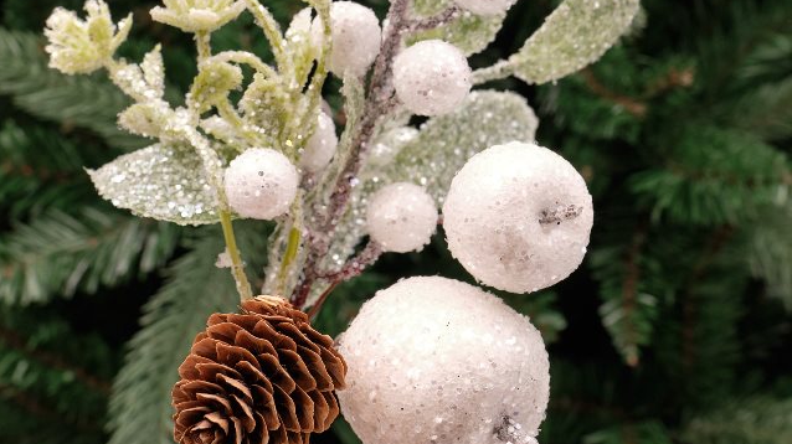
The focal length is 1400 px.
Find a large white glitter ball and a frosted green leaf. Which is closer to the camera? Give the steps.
Large white glitter ball: at (442, 381), depth ≈ 21.2 cm
Frosted green leaf: at (436, 153), depth ≈ 24.8 cm
Depths: 21.2 < 24.8
Closer: large white glitter ball
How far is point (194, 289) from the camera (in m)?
0.329
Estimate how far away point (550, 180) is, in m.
0.212
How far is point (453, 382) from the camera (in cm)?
21.2
